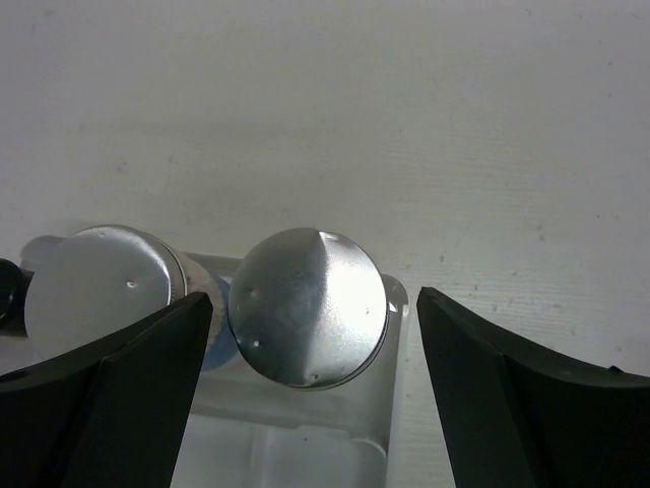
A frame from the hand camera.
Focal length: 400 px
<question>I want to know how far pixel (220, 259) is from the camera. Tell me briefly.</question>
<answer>It's about 11.7 inches away.</answer>
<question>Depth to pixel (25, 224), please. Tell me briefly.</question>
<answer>12.9 inches or so.</answer>
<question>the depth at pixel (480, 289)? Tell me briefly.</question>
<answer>About 11.3 inches from the camera.</answer>
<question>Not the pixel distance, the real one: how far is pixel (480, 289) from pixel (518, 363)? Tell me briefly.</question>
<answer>It's about 8.8 inches.</answer>
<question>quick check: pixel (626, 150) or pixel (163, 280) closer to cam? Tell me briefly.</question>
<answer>Pixel (163, 280) is closer.</answer>
